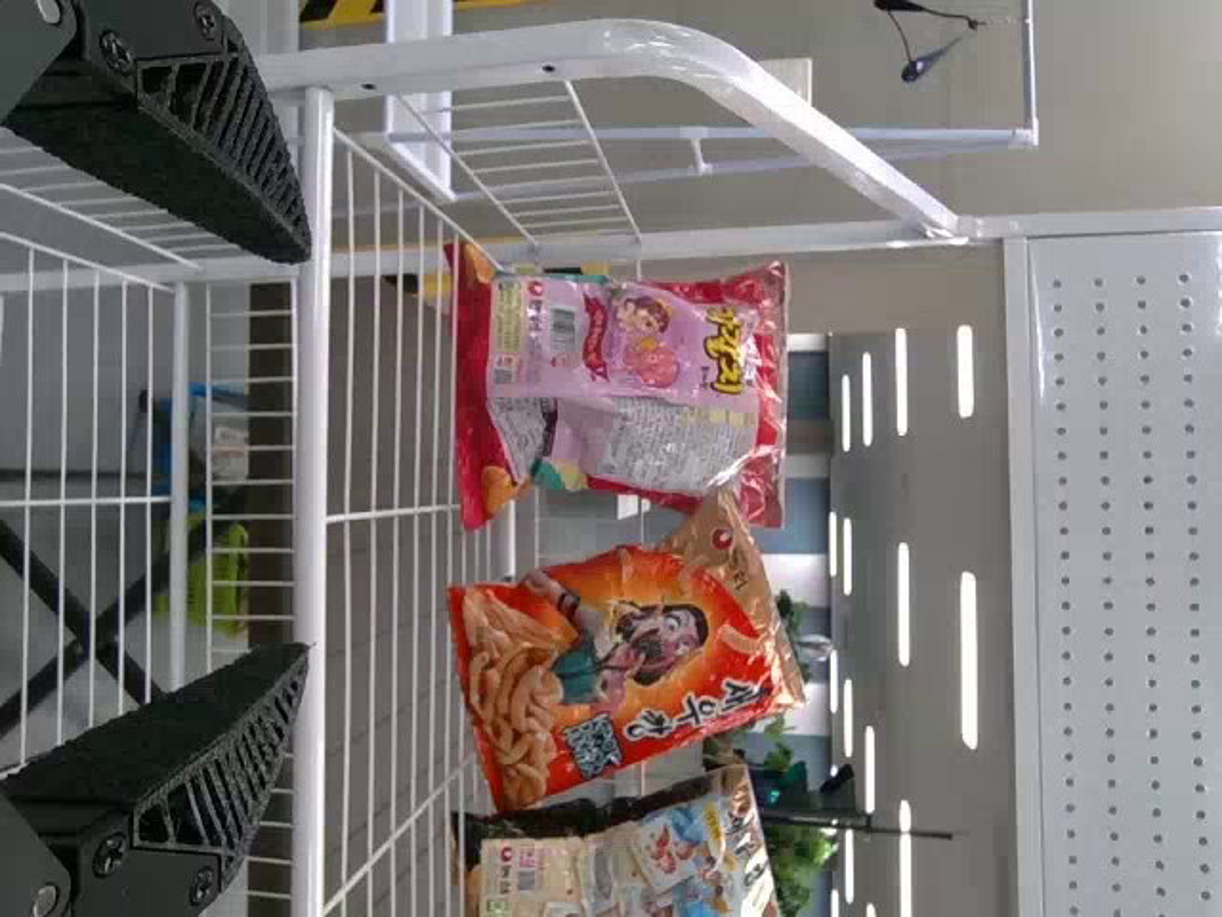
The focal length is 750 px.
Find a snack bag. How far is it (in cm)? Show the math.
Location: (617, 658)
Edges: (469, 704), (770, 593)
Size in pixels = sqrt((770 - 469)^2 + (704 - 593)^2) = 321 px
Actual size: about 19.8 cm
Depth = focal length * actual size / size in pixels = 750 * 19.8 / 321 = 46.3 cm
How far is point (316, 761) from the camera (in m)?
0.298
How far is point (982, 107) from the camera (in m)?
1.477
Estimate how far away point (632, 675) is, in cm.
45.3
